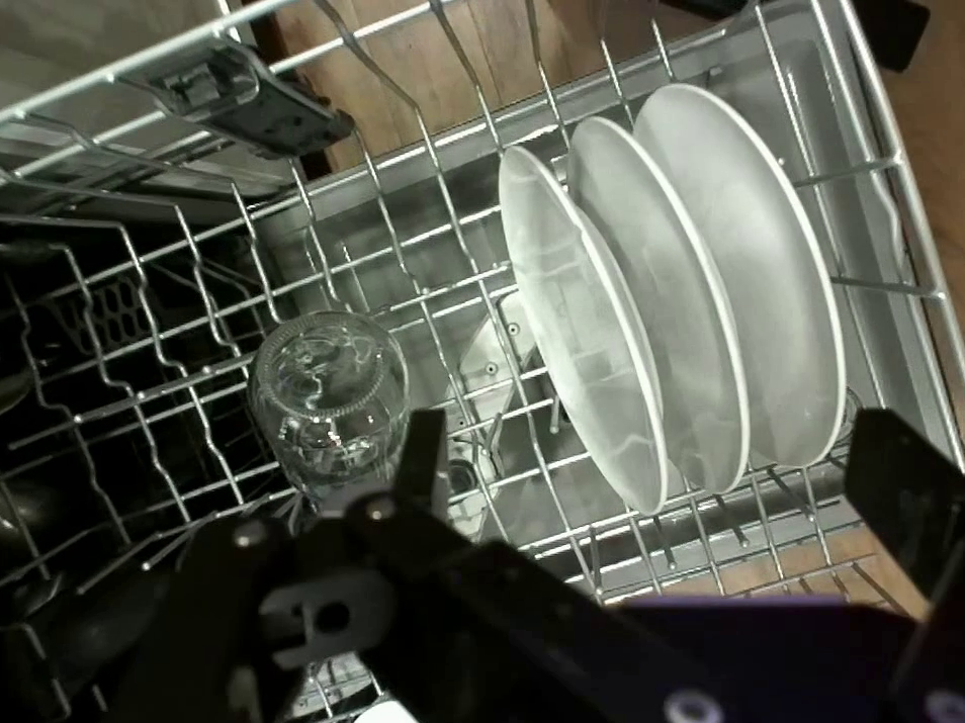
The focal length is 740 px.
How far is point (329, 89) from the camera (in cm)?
104.1
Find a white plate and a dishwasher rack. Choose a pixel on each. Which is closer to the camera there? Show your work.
White plate: pixel (696, 138), depth ≈ 32.3 cm
Dishwasher rack: pixel (89, 266), depth ≈ 50.0 cm
Compare the depths: 32.3 < 50.0
Answer: white plate
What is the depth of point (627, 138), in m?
0.314
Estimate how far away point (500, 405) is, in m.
0.512
